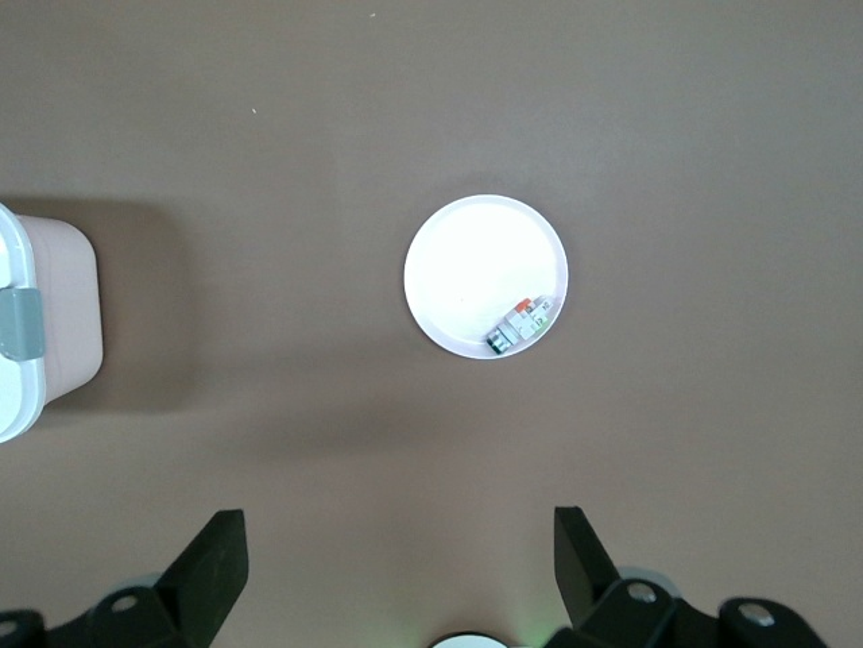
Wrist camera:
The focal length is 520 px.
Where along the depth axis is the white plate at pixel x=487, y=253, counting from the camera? 59.7 cm
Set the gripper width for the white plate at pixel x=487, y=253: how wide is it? 18.4 cm
